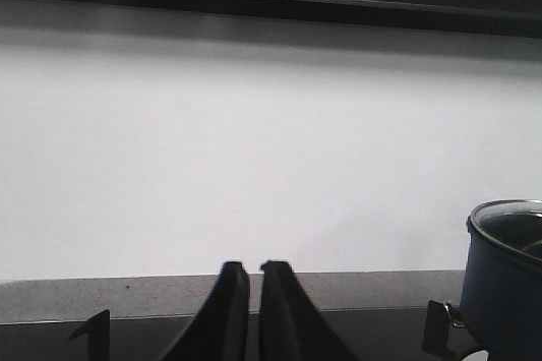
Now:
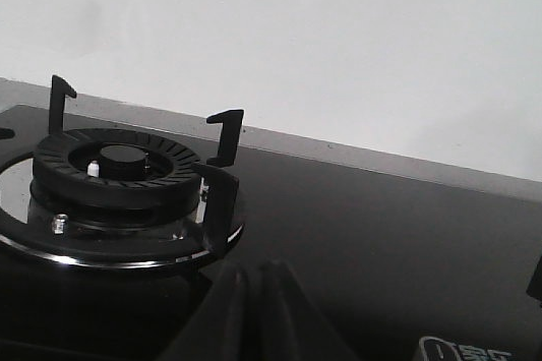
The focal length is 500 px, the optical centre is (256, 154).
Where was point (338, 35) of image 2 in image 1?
[205, 176]
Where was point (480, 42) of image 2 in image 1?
[335, 160]
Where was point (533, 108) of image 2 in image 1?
[394, 207]
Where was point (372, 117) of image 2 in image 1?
[254, 243]
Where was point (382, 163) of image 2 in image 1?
hidden
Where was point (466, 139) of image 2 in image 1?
[343, 246]
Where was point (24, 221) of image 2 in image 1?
out of view
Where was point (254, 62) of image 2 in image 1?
[128, 215]
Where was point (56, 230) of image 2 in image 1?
out of view
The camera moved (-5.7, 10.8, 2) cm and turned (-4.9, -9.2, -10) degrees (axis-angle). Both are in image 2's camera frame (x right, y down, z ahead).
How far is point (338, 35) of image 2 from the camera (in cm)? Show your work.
In image 1: (205, 176)
Lens distortion: small
Corrected for the turn = (205, 176) rotated by (4.9, 9.2, 10) degrees = (286, 131)
Parallax in y = 131 - 35 = 96 px
Pixels from centre = 131 - 154 = -23 px
Depth = (focal length * move down - pixels from centre * move ahead) / parallax = (500 * 10.8 - (-23) * 2) / 96 = (5400 - (-46)) / 96 = 5446 / 96 = 56.7 cm
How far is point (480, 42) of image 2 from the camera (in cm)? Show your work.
In image 1: (335, 160)
Lens distortion: small
Corrected for the turn = (335, 160) rotated by (4.9, 9.2, 10) degrees = (421, 138)
Parallax in y = 138 - 42 = 96 px
Pixels from centre = 138 - 154 = -16 px
Depth = (focal length * move down - pixels from centre * move ahead) / parallax = (500 * 10.8 - (-16) * 2) / 96 = (5400 - (-32)) / 96 = 5432 / 96 = 56.6 cm
